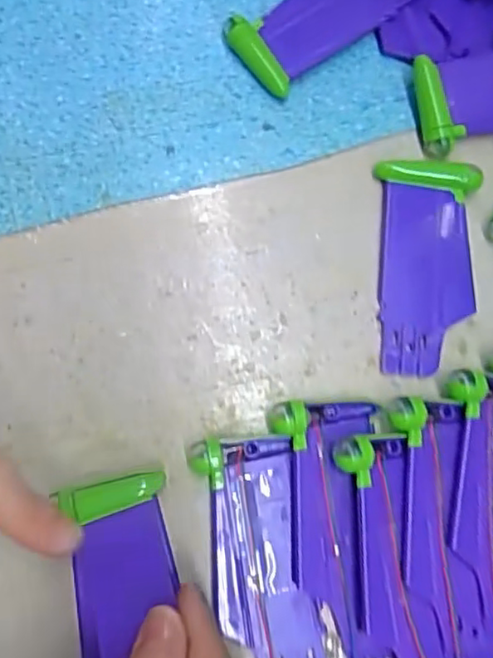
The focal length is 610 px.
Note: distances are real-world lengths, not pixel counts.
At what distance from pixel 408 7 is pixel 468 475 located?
205mm

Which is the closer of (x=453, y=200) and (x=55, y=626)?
(x=55, y=626)

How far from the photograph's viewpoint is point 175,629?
0.199 meters

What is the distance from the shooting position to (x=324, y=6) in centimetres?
27.0

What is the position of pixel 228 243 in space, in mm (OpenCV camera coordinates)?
(-8, -37, 257)

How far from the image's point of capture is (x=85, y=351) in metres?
0.247

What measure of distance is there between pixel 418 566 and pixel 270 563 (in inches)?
2.08

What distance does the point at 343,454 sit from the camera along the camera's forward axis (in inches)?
9.05

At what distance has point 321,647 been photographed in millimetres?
235

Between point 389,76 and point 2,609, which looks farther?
point 389,76

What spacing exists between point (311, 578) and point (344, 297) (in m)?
0.107

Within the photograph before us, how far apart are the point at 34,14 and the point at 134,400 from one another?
0.183 meters

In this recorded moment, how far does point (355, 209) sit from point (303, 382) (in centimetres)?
7.7

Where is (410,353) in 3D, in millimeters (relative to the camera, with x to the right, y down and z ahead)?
(66, 9, 254)

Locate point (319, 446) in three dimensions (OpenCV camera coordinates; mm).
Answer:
(27, 44, 242)

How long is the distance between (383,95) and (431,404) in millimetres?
138

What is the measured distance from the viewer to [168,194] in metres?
0.259

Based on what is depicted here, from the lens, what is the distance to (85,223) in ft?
0.834

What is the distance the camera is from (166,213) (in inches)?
10.17

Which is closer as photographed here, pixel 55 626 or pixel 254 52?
pixel 55 626

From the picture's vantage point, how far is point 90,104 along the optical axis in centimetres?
26.1
